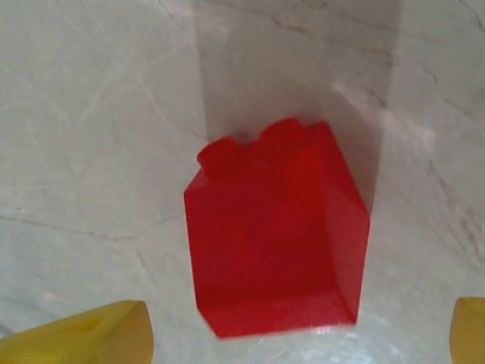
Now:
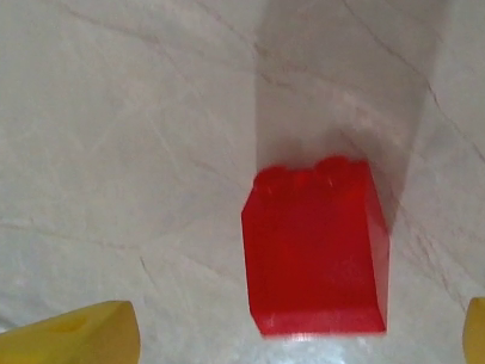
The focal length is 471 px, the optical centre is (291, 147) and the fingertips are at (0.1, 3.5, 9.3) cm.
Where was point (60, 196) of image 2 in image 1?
[47, 179]
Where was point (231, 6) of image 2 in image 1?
out of view
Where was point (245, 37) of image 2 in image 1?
out of view
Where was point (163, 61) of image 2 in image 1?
[153, 6]
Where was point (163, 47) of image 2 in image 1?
out of view
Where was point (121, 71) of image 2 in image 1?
[105, 21]
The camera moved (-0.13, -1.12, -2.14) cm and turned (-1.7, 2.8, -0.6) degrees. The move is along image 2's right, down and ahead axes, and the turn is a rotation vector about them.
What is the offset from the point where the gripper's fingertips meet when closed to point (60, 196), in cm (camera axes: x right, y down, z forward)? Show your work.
Same point in image 1: (47, 179)
Lens distortion: small
Corrected for the turn = (47, 179) rotated by (1.7, -2.8, 0.6) degrees = (17, 163)
Disparity in x = 17 - 60 = -43 px
Pixels from centre = 17 - 291 = -274 px
Depth = (focal length * move right - pixels from centre * move ahead) / disparity = (471 * (-0.13) - (-274) * (-2.14)) / (-43) = (-61.23 - 586.36) / (-43) = -647.59 / (-43) = 15.1 cm
Right of the camera = (x - centre x) * depth / focal length = (60 - 291) * 15.1 / 471 = -7.4 cm
Down from the camera = (y - centre y) * depth / focal length = (196 - 147) * 15.1 / 471 = 1.6 cm
Offset = (right, down, depth) - fingertips = (-7.4, 1.6, 15.1) - (0.1, 3.5, 9.3) = (-7.5, -1.9, 5.8) cm
Would the fingertips close on that exact spot? no
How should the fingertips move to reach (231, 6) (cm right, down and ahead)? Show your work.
Same point in image 1: out of view, so can't triangulate
Depth by eye ≈ 10.6 cm
Right of the camera = (x - centre x) * depth / focal length = (231 - 291) * 10.6 / 471 = -1.4 cm
Down from the camera = (y - centre y) * depth / focal length = (6 - 147) * 10.6 / 471 = -3.2 cm
Offset = (right, down, depth) - fingertips = (-1.4, -3.2, 10.6) - (0.1, 3.5, 9.3) = (-1.5, -6.7, 1.3) cm
Would the fingertips close on that exact spot? no
